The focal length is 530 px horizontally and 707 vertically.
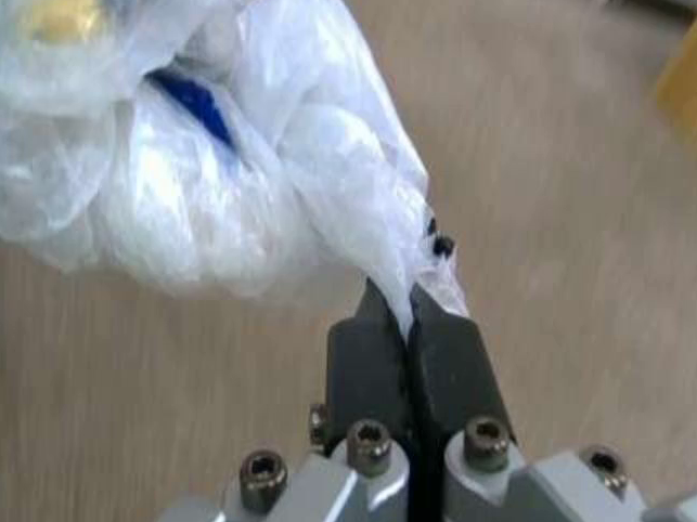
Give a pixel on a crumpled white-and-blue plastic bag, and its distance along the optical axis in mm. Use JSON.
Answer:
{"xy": [150, 136], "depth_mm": 132}

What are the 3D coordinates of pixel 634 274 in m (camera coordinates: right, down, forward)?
(0.276, 0.010, 0.507)

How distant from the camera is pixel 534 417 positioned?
369mm

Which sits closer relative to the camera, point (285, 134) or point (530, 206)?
point (285, 134)

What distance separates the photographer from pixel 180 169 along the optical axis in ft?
0.435

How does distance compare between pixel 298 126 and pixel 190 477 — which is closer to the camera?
pixel 298 126

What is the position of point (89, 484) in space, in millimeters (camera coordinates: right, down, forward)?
(-123, 80, 242)

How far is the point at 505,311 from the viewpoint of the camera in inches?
16.23

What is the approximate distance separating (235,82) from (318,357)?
0.206 meters

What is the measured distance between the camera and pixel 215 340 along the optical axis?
0.307 metres

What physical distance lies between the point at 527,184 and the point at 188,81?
434 mm

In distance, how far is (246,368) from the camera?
0.305m

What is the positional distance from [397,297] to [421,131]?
14.86 inches

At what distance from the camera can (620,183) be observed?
23.23 inches

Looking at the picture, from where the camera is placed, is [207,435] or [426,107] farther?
[426,107]

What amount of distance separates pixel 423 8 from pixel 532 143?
174 mm

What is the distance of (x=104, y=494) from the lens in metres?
0.243

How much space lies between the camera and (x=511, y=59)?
2.099ft
